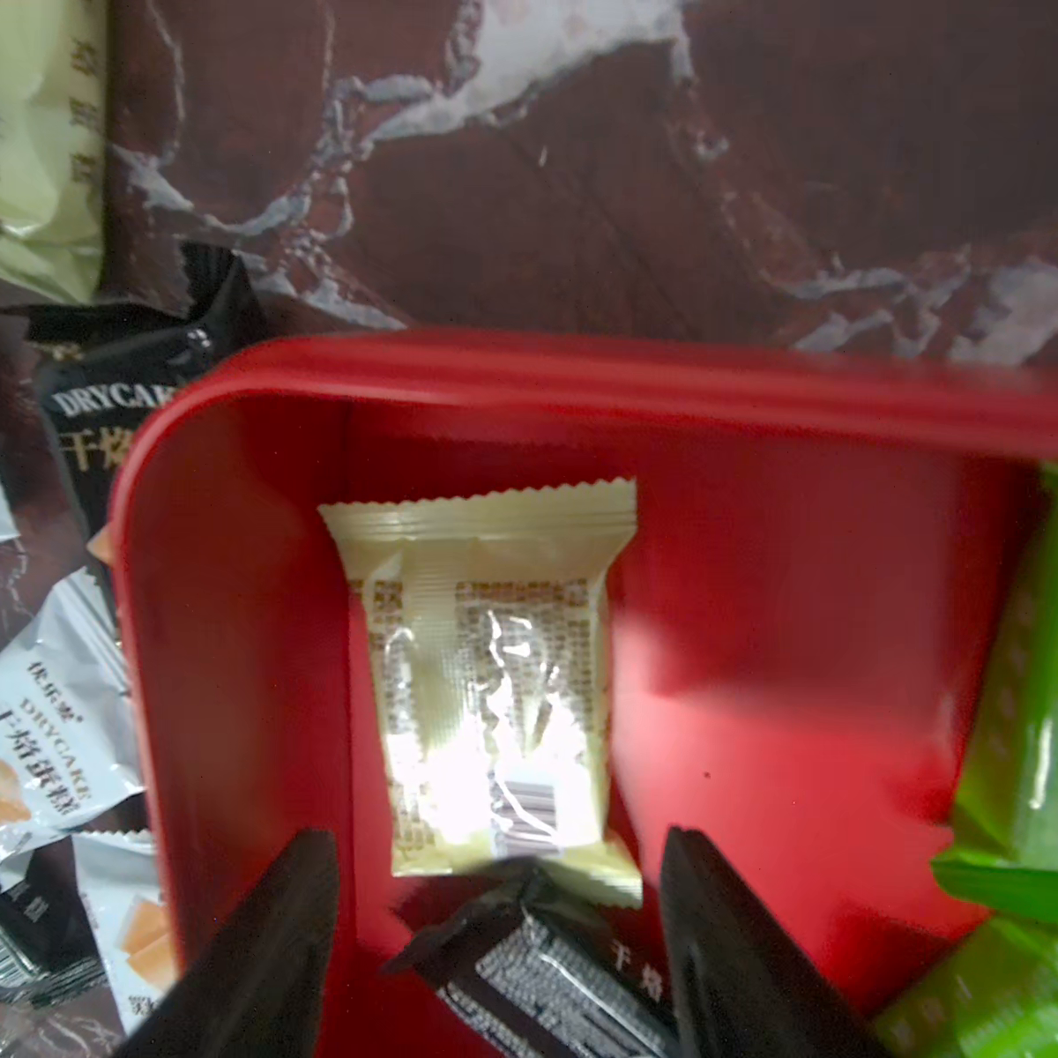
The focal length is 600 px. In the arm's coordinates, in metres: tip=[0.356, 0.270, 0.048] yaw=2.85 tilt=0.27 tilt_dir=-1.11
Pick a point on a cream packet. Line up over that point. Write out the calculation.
Cream packet: at (486, 678)
Where the gripper would land: (518, 774)
Offset right in the image ≈ -0.006 m
Offset up in the image ≈ 0.019 m
Image right, in the arm's axes = (cos(yaw), sin(yaw)) = (cos(2.85), sin(2.85)) = (-0.958, 0.287)
Image up, in the arm's axes = (-sin(yaw), cos(yaw)) = (-0.287, -0.958)
Move = offset right × image right + offset up × image up = -0.006 × (-0.958, 0.287) + 0.019 × (-0.287, -0.958) = (0.000, -0.020) m
New position = tip + move = (0.356, 0.270) + (0.000, -0.020) = (0.356, 0.250) m
Length of the move = √(0.000² + (-0.020)²) = 0.02000 m
Lined up before moving (within 0.02 m)? 0.02000 ≥ 0.02, so no
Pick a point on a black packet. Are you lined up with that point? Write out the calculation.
Black packet: at (541, 972)
Where the gripper would land: (518, 774)
Offset right in the image ≈ 0.006 m
Offset up in the image ≈ -0.047 m
Image right, in the arm's axes = (cos(yaw), sin(yaw)) = (cos(2.85), sin(2.85)) = (-0.958, 0.287)
Image up, in the arm's axes = (-sin(yaw), cos(yaw)) = (-0.287, -0.958)
Move = offset right × image right + offset up × image up = 0.006 × (-0.958, 0.287) + (-0.047) × (-0.287, -0.958) = (0.008, 0.047) m
New position = tip + move = (0.356, 0.270) + (0.008, 0.047) = (0.364, 0.317) m
Length of the move = √(0.008² + 0.047²) = 0.048 m
Lined up (within 0.02 m)? 0.048 ≥ 0.02, so no
